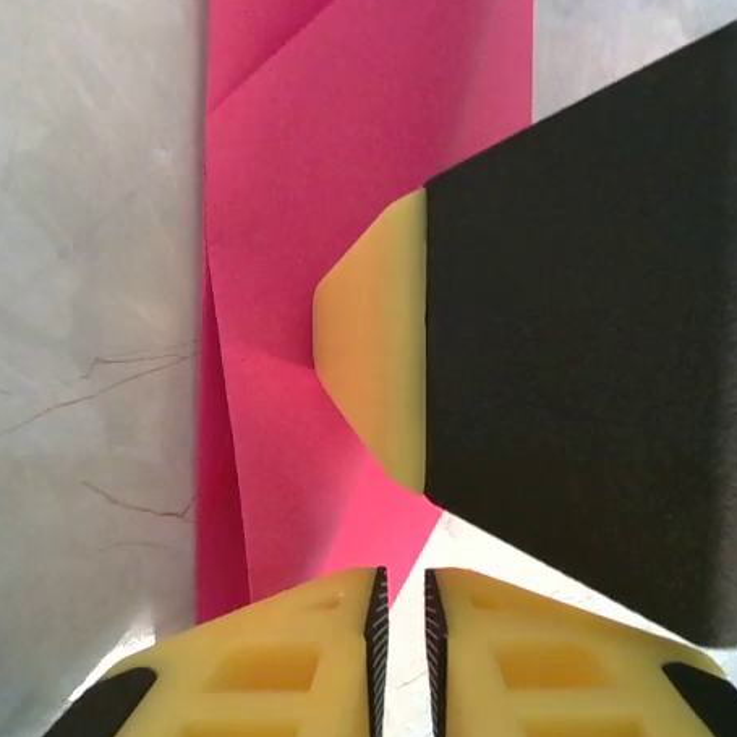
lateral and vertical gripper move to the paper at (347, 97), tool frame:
0.4 in left / 2.5 in up.
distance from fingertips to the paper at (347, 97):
3.4 in.
